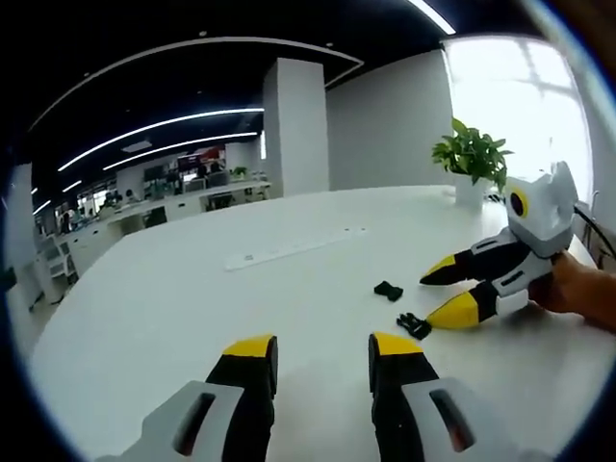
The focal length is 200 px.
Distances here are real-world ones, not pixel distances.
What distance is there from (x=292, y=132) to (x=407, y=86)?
66.91 inches

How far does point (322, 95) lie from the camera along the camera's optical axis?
2.362m

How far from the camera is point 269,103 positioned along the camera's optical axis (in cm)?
230.3

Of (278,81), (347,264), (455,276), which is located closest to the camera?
(455,276)

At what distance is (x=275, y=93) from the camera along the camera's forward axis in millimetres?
2133

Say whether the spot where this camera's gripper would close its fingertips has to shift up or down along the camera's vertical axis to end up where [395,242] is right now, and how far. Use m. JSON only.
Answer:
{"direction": "up", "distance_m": 0.049}

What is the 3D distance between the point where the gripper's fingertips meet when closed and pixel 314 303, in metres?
0.070

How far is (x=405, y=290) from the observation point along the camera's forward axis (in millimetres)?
202

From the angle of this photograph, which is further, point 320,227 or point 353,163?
point 353,163

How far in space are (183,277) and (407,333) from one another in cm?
28.2

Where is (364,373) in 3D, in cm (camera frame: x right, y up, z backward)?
(3.3, -9.0, -11.5)

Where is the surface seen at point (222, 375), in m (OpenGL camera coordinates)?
(-0.037, -0.053, -0.062)

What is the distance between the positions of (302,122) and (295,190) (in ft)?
3.031

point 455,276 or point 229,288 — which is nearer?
point 455,276

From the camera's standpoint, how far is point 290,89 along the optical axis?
213.2 cm

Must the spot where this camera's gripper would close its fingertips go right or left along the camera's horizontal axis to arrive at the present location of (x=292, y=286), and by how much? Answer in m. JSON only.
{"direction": "left", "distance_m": 0.025}

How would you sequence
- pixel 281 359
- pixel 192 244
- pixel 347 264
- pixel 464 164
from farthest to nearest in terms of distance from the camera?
pixel 464 164 → pixel 192 244 → pixel 347 264 → pixel 281 359

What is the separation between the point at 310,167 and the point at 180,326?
263.9 centimetres

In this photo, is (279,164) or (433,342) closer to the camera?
(433,342)

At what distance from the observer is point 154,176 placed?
3.126 metres

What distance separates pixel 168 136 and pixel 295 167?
149.28 inches

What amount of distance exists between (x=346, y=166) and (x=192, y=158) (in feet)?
10.466

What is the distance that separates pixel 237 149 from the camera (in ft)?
14.367

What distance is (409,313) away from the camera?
164 millimetres

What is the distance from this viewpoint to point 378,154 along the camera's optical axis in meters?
2.685

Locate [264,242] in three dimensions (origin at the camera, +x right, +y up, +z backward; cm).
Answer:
(-9.3, -0.2, -35.5)

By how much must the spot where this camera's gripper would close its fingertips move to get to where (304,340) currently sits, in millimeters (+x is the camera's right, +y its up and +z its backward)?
(-7, -28, -24)
